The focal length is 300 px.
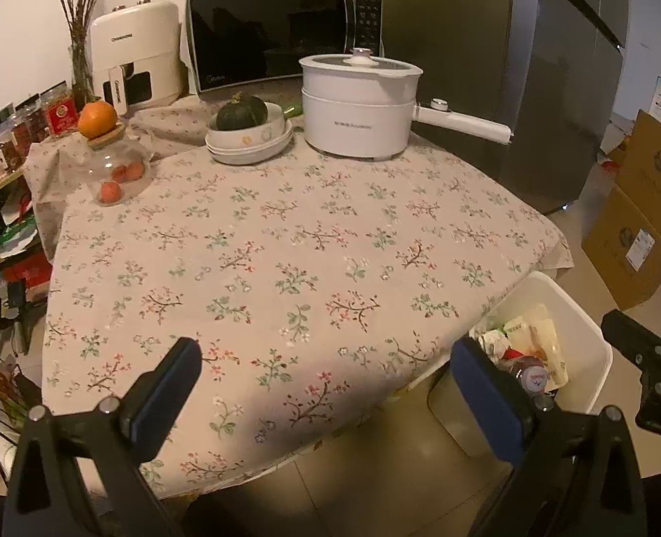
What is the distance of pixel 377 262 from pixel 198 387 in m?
0.24

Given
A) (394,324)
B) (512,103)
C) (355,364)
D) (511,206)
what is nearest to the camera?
(355,364)

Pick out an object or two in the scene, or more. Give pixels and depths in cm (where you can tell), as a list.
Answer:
- green squash (241, 114): 46.0 cm
- bin (579, 330)

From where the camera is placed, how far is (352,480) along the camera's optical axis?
1.392 ft

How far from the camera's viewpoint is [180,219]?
1.317ft

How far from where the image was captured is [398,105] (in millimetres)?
449

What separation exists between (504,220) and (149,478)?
557 millimetres

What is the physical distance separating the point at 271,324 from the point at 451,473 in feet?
1.49

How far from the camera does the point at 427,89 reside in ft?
2.36

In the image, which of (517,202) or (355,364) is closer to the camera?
(355,364)

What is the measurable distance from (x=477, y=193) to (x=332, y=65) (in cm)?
33.0

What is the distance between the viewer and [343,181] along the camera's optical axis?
471 mm

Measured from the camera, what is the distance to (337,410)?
0.23 m

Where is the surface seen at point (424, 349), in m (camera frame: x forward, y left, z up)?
(0.271, -0.092, -0.079)

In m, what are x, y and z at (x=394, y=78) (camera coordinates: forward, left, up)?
(0.403, -0.105, 0.306)

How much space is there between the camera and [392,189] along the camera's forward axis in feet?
1.51

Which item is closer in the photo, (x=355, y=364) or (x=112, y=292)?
(x=355, y=364)

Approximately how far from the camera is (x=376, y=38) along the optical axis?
0.56 meters
